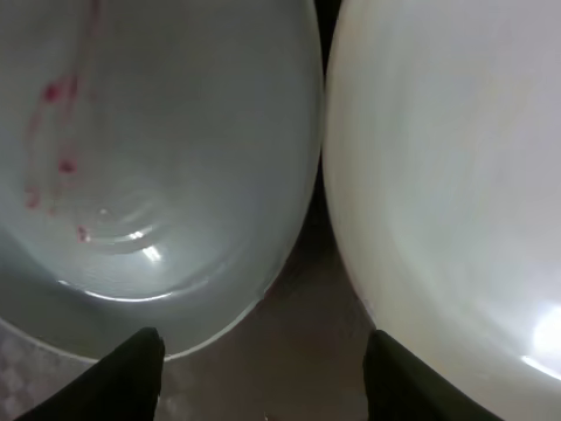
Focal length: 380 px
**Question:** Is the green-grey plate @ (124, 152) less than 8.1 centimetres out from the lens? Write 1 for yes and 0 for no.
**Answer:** 0

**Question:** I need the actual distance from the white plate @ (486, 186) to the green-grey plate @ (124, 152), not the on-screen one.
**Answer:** Roughly 12.0 centimetres in a straight line.

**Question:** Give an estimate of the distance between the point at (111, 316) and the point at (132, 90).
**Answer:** They're about 8.9 centimetres apart.

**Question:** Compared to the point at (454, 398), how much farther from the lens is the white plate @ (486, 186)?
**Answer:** Close to 4.8 centimetres.

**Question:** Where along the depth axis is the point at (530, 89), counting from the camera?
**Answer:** 10.3 centimetres or so.

